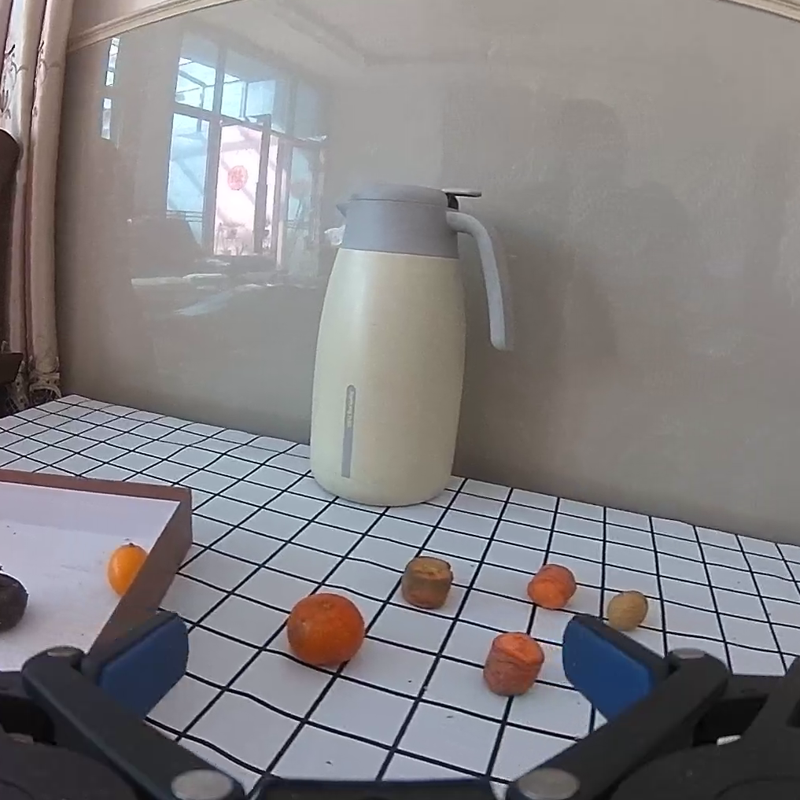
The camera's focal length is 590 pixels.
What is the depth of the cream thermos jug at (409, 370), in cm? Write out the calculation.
True size ~ 26.9 cm
Edges: (395, 505), (429, 188)
Size in the image = sqrt((429 - 395)**2 + (505 - 188)**2) = 319 px
Depth = focal length * true size / size in the image = 590 * 26.9 / 319 = 49.8 cm
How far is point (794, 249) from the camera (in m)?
0.422
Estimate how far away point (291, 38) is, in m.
0.525
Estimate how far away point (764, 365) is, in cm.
47.1
